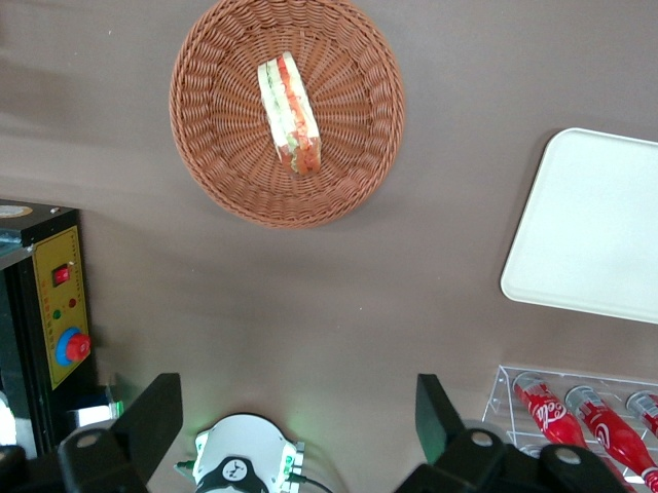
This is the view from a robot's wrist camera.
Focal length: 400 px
Question: distance from the surface at (578, 304) to the surface at (282, 357)?
Answer: 49.1 centimeters.

Question: So how far away from us is the surface at (282, 357) in this picture?
Answer: 68.8 centimeters.

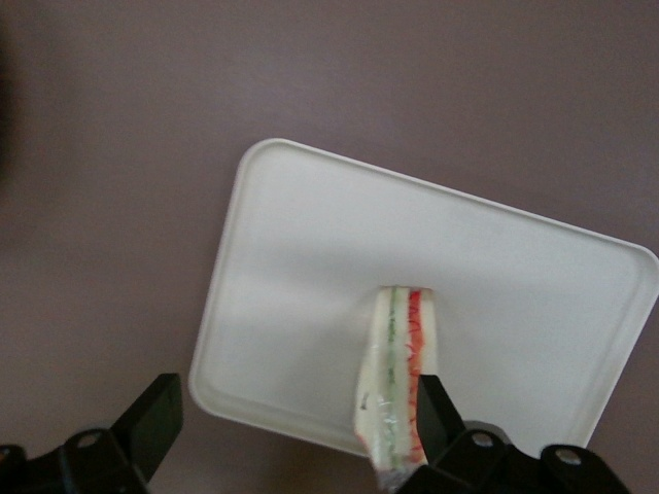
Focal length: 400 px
Question: distance from the surface at (389, 431) to the surface at (477, 345)?
Answer: 12.5 centimeters.

Question: So how far away from us is the surface at (185, 238) in this picture?
Answer: 36.1 centimeters.

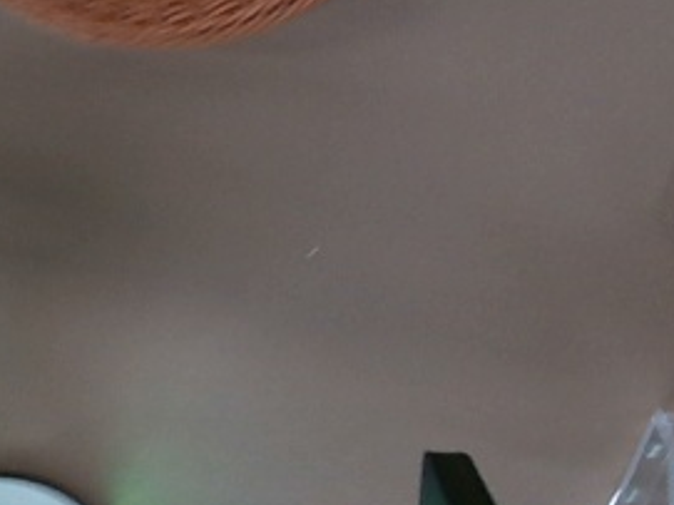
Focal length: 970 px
Question: distance from the surface at (608, 88) to the surface at (590, 125)?
Answer: 2.4 centimeters.

Question: So how far away from us is the surface at (33, 46) in this picture?
Answer: 53.1 centimeters.

